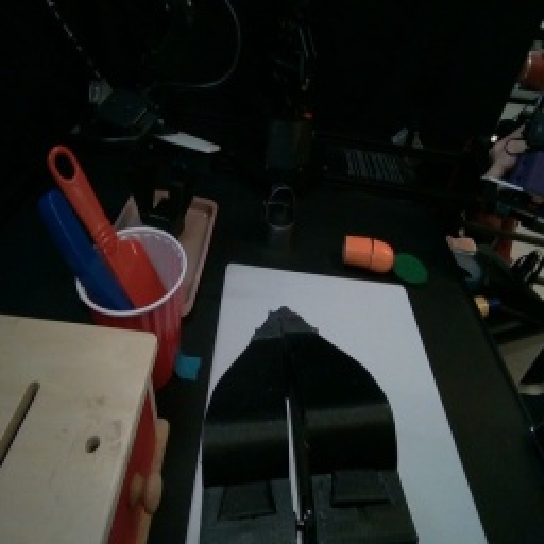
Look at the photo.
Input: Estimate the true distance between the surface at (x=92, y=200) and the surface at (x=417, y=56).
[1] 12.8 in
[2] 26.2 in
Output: [2] 26.2 in
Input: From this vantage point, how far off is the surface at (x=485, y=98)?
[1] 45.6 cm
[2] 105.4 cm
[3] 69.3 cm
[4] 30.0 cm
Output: [3] 69.3 cm
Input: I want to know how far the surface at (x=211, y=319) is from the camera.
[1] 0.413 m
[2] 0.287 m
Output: [1] 0.413 m
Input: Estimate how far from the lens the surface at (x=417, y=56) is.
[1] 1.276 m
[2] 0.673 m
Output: [2] 0.673 m
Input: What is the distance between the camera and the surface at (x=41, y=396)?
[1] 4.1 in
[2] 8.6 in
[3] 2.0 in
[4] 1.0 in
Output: [2] 8.6 in
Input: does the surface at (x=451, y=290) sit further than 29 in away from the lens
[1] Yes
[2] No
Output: [2] No
